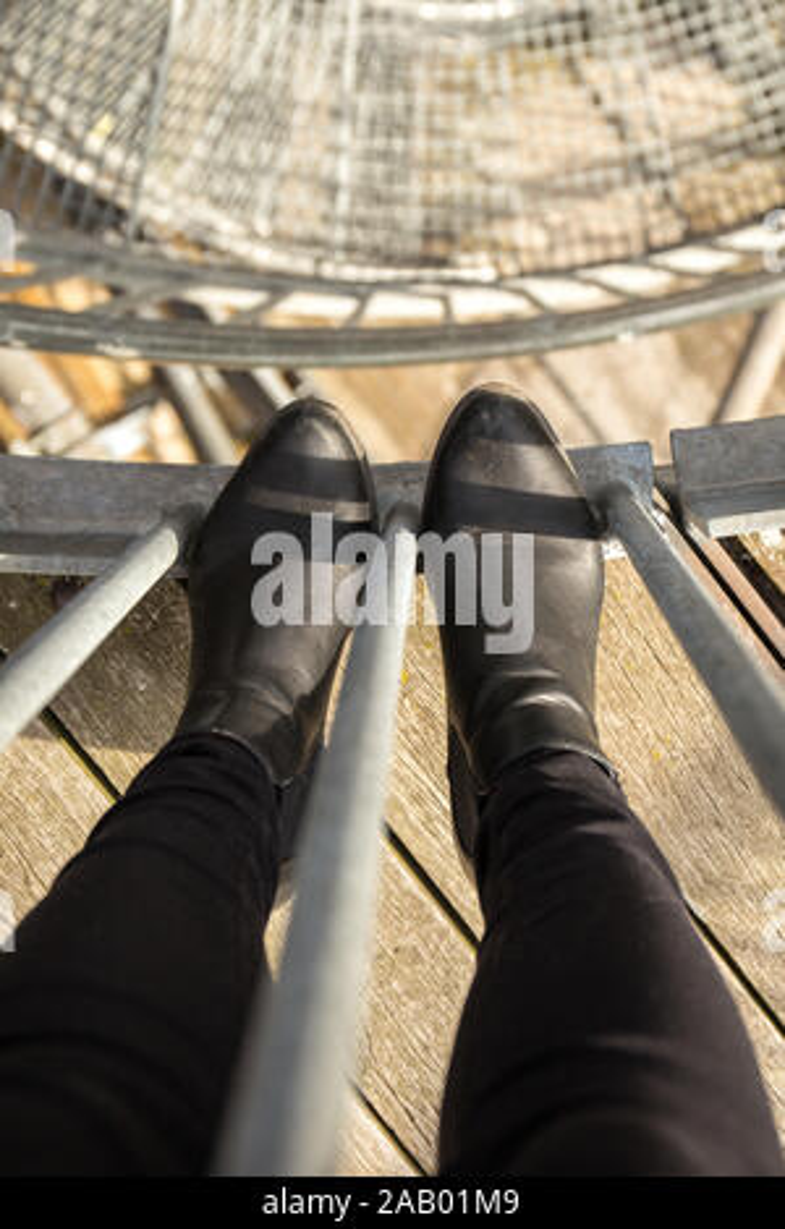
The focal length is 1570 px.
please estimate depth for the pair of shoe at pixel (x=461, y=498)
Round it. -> Somewhere near 0.97 m.
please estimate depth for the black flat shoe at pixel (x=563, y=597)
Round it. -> Somewhere near 0.94 m.
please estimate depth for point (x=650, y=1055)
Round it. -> Somewhere near 0.66 m.
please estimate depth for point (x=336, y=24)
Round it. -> Somewhere near 1.24 m.
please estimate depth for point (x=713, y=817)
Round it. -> Somewhere near 1.00 m.
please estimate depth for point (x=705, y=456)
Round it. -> Somewhere near 0.95 m.
